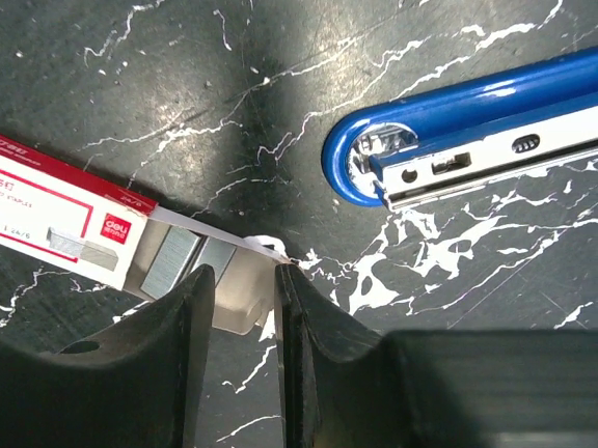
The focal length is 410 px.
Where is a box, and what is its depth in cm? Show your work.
Pixel: (24, 200)
Edges: (97, 280), (134, 193)
Size in the image = sqrt((134 - 97)**2 + (280 - 193)**2) = 95 px
Actual size ~ 3.8 cm
Depth = focal length * actual size / size in the image = 410 * 3.8 / 95 = 16.4 cm
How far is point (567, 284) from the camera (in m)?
0.18
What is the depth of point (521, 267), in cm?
17.6
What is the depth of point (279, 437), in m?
0.22
